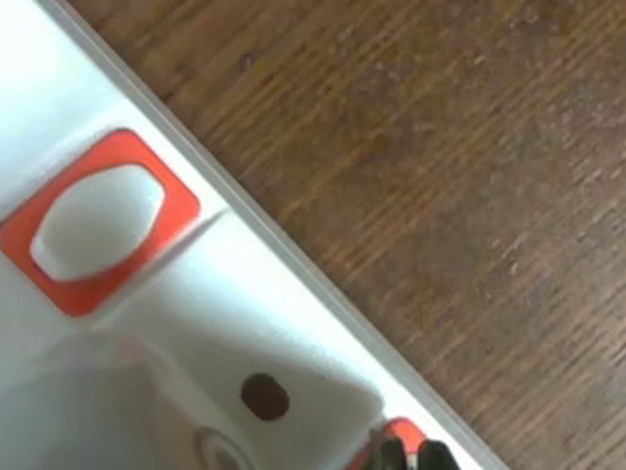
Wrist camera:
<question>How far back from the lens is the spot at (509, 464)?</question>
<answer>12.6 cm</answer>
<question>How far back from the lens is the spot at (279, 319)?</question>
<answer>10.2 cm</answer>
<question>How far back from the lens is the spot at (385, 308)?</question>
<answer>12.4 cm</answer>
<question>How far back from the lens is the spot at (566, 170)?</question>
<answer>12.0 cm</answer>
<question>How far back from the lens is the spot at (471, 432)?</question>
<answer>12.1 cm</answer>
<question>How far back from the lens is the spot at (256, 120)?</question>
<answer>12.3 cm</answer>
